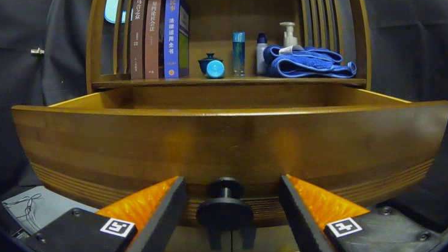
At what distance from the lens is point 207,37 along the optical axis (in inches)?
22.81

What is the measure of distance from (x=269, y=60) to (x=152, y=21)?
0.313m

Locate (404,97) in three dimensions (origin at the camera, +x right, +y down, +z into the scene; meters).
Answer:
(0.745, -0.100, 0.559)

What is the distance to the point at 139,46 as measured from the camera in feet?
1.391

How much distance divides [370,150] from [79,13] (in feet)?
4.524

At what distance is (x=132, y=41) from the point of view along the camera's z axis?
0.418 m

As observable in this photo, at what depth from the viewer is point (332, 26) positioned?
375 millimetres

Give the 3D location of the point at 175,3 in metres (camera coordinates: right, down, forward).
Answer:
(-0.131, -0.350, 0.404)

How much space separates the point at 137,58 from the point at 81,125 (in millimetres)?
372

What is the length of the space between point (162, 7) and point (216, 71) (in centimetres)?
28.0

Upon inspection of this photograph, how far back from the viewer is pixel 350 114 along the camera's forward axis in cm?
12.0

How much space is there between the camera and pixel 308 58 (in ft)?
1.076

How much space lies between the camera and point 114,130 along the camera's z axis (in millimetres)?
130

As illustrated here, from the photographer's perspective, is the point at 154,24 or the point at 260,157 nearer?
the point at 260,157

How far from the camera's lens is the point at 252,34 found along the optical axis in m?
0.575

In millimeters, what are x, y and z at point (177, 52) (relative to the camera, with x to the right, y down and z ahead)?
(-119, -206, 452)

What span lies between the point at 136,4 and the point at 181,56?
0.697 ft

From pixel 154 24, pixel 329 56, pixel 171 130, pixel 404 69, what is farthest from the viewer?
pixel 404 69

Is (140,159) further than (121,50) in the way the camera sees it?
No

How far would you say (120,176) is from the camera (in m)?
0.145

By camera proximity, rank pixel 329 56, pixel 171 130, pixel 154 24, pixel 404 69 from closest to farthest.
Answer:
pixel 171 130 → pixel 329 56 → pixel 154 24 → pixel 404 69

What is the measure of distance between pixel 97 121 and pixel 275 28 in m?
0.627

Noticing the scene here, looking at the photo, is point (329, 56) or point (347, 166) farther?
point (329, 56)
